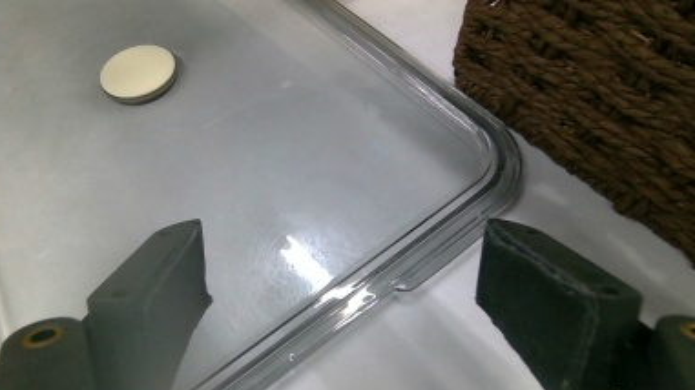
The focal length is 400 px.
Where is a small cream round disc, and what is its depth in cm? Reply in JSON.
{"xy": [137, 77], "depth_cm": 18.2}
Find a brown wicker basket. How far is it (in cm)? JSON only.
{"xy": [575, 68], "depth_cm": 12.6}
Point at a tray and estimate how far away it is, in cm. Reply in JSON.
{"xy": [338, 166], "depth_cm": 15.4}
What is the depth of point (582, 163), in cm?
13.6
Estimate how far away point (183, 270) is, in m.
0.082
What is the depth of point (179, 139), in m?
0.167
